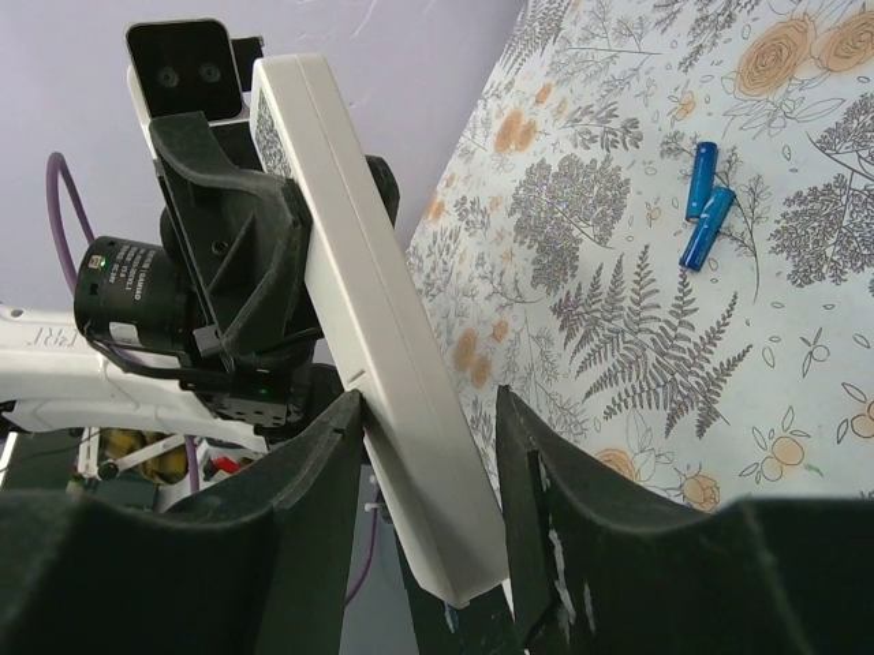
### Give me the depth of the blue battery at x=720, y=201. Use centimeters.
Close to 26.7 cm.

### The blue battery at x=720, y=201 - right of the hand or not? Answer yes or no.
yes

